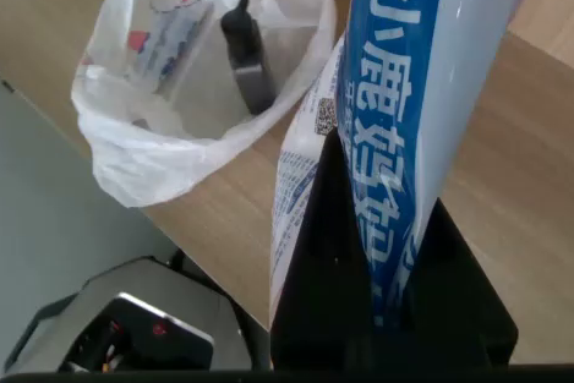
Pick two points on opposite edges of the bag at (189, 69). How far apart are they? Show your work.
Physical span ≈ 24.5 cm
Edge pixels: (101, 7), (271, 126)
Span in pixels = sqrt((271 - 101)^2 + (126 - 7)^2) = 208 px
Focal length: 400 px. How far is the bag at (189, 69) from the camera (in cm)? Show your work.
Distance = focal length * physical span / span in pixels = 400 * 24.5 / 208 = 47.1 cm
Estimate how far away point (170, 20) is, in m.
0.52
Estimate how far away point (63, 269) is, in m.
1.11
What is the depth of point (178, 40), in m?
0.52
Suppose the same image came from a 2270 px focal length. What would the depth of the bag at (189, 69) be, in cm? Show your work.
Distance = focal length * physical span / span in pixels = 2270 * 24.5 / 208 = 267.4 cm
